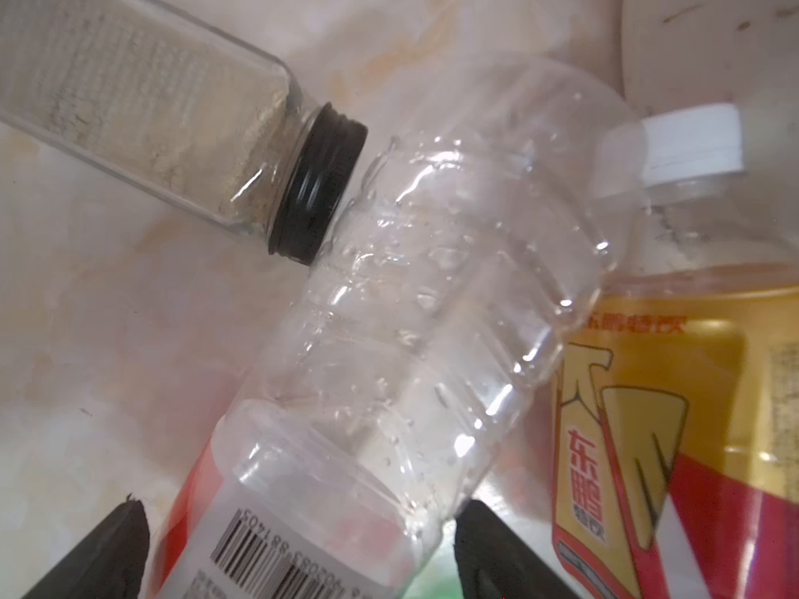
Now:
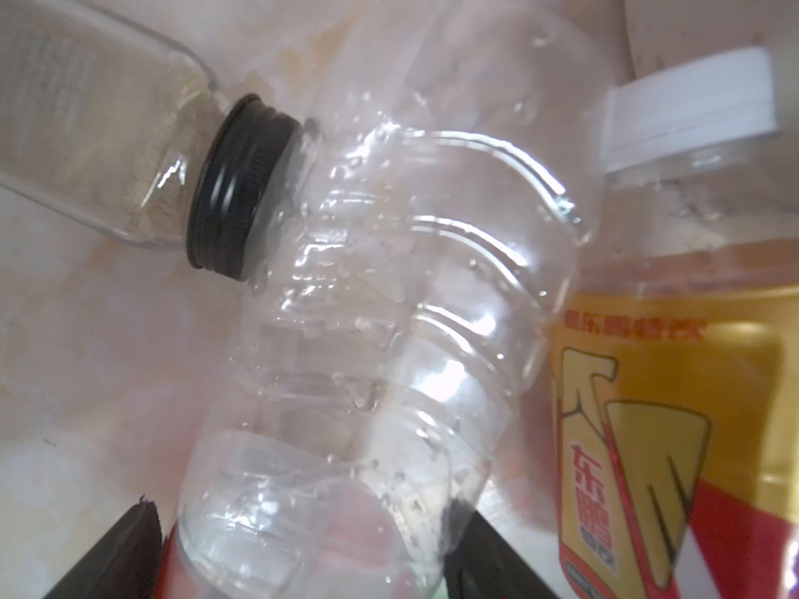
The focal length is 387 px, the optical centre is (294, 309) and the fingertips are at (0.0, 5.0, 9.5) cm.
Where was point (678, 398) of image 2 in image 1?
[662, 383]
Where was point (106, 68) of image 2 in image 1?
[217, 75]
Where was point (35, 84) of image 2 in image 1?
[155, 87]
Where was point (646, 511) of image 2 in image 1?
[632, 482]
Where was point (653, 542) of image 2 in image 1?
[638, 509]
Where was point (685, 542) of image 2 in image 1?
[665, 508]
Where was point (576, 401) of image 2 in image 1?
[575, 390]
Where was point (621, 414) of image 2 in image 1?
[614, 397]
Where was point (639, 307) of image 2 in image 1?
[631, 305]
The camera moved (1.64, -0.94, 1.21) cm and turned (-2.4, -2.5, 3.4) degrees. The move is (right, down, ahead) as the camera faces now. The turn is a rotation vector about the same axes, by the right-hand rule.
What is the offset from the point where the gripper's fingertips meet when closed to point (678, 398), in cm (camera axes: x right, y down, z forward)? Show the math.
In image 1: (662, 383)
Lens distortion: small
Without the rotation = (662, 383) rotated by (2.4, 2.5, -3.4) degrees = (697, 346)
Disparity in y = 346 - 398 = -52 px
Pixels from centre = 346 - 309 = 37 px
Depth = (focal length · move down - pixels from centre · move ahead) / disparity = (387 · (-0.94) - 37 · 1.21) / (-52) = (-363.78 - 44.77) / (-52) = -408.55 / (-52) = 7.9 cm
Right of the camera = (x - centre x) · depth / focal length = (678 - 294) · 7.9 / 387 = 7.8 cm
Down from the camera = (y - centre y) · depth / focal length = (398 - 309) · 7.9 / 387 = 1.8 cm
From the fingertips = (right, down, depth) - fingertips = (7.8, 1.8, 7.9) - (0.0, 5.0, 9.5) = (7.8, -3.2, -1.6) cm
Between the fingers? no
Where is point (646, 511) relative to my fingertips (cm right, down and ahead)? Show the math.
In image 1: (632, 482)
Lens distortion: small
Without the rotation = (632, 482) rotated by (2.4, 2.5, -3.4) degrees = (666, 448)
Disparity in y = 448 - 511 = -63 px
Pixels from centre = 448 - 309 = 139 px
Depth = (focal length · move down - pixels from centre · move ahead) / disparity = (387 · (-0.94) - 139 · 1.21) / (-63) = (-363.78 - 168.19) / (-63) = -531.97 / (-63) = 8.4 cm
Right of the camera ≈ 7.7 cm
Down from the camera ≈ 4.2 cm
From the fingertips = (right, down, depth) - fingertips = (7.7, 4.2, 8.4) - (0.0, 5.0, 9.5) = (7.7, -0.8, -1.1) cm
Between the fingers? no
